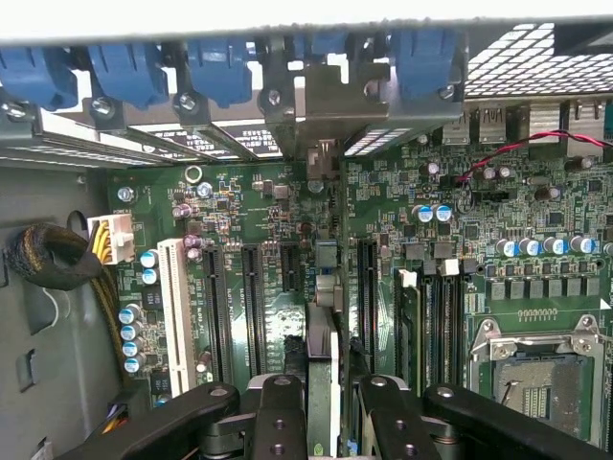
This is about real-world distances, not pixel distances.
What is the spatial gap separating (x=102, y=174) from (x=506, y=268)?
22.4 cm

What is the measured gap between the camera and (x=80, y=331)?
182mm

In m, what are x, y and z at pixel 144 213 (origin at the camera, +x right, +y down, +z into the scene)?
(-0.086, -0.011, 0.199)

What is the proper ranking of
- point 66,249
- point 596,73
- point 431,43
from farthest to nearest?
point 66,249 > point 596,73 > point 431,43

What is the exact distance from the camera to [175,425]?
0.08 meters

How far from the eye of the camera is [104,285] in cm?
19.5

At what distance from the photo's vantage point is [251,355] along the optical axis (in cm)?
20.7

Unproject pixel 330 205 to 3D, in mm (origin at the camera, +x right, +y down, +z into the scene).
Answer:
(13, -15, 200)

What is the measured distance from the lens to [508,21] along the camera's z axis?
0.05m

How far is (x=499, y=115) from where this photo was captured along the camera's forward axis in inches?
7.09

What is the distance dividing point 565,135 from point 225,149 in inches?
5.42

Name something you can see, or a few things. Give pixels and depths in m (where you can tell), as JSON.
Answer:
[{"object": "motherboard", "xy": [240, 201], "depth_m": 0.200}, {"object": "gpu", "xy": [323, 345]}]

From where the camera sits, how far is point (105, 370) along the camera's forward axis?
0.20m

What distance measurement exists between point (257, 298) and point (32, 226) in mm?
107

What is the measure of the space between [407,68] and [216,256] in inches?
5.82

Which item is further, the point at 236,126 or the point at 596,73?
the point at 596,73

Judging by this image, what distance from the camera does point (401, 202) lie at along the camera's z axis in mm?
201

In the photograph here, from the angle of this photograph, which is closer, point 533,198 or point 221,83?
point 221,83
